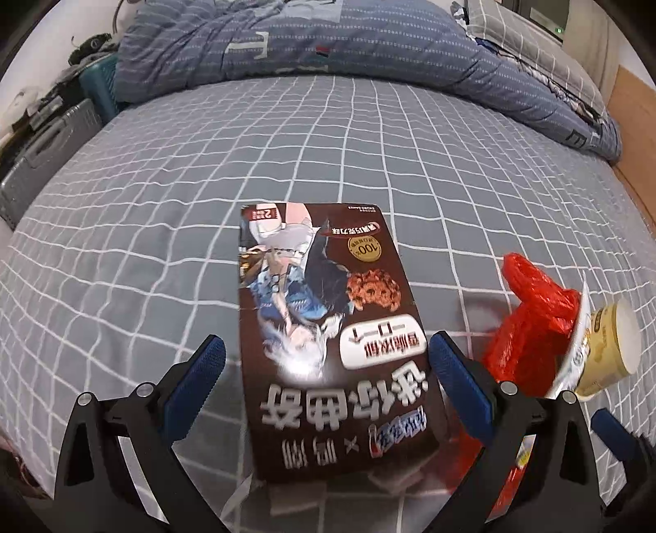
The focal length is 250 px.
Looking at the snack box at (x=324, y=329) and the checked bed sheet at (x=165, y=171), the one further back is the checked bed sheet.
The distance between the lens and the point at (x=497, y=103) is 18.9 inches.
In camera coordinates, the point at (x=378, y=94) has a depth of 17.9 inches.
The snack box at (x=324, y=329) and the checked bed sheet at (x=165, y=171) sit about 12.2 inches from each other.
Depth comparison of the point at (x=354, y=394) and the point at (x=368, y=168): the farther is the point at (x=368, y=168).
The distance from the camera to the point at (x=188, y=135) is 13.1 inches.
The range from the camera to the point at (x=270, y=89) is 18.5 inches.
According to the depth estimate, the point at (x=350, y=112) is 14.8 inches from the camera.
